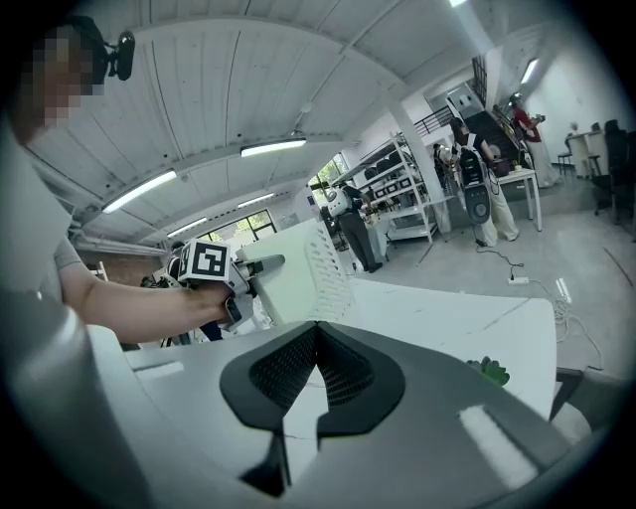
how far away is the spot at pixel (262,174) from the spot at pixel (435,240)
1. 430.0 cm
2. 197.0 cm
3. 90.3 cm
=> 1
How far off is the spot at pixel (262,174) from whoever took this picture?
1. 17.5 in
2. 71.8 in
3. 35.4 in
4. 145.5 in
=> 4
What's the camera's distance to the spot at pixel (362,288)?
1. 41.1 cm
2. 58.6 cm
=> 2
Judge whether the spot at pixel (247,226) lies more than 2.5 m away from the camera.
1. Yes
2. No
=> 1
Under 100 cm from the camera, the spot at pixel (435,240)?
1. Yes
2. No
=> 2
